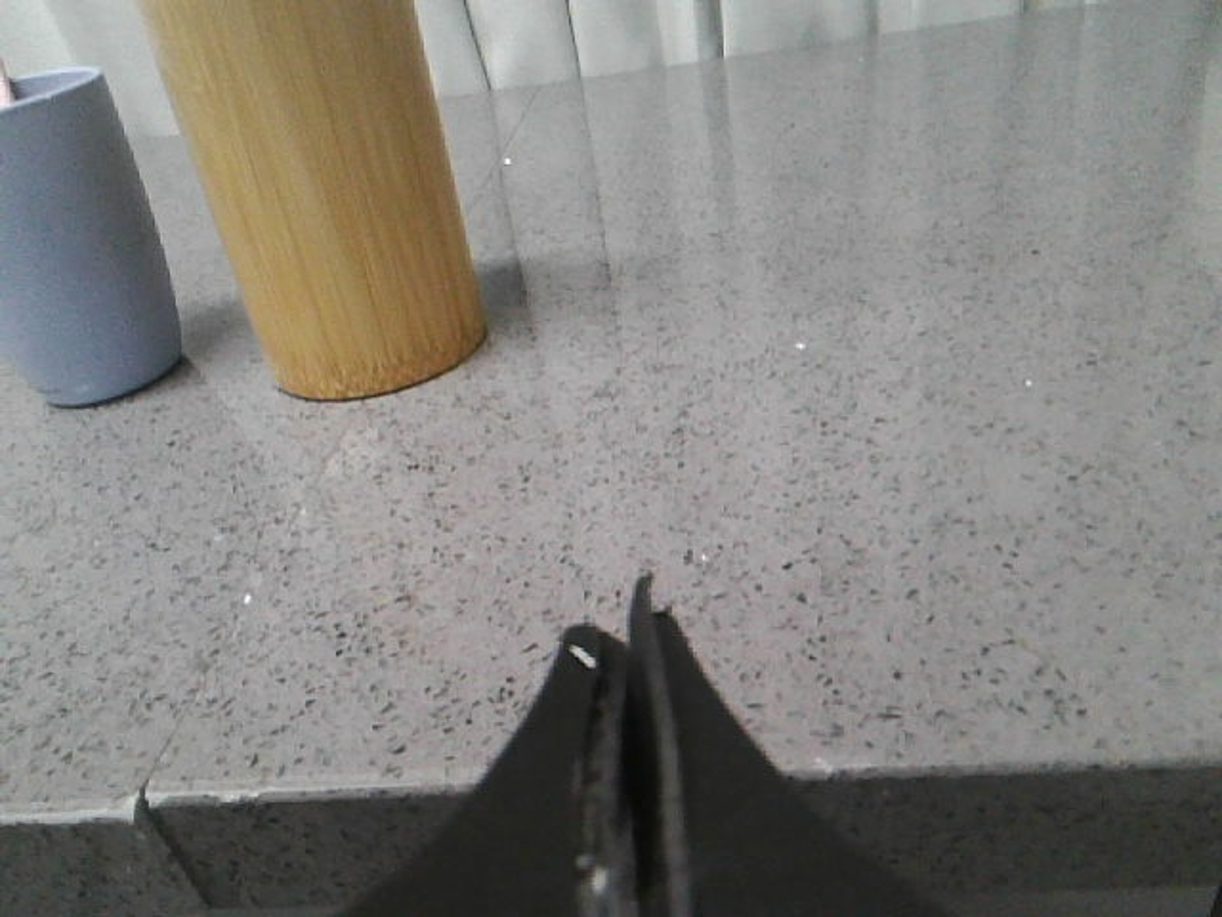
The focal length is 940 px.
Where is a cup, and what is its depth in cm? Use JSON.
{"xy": [77, 237], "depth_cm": 31.7}
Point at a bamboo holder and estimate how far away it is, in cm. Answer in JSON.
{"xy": [316, 191], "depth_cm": 28.5}
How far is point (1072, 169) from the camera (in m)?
0.408
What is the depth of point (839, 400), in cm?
27.7
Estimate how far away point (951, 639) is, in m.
0.193
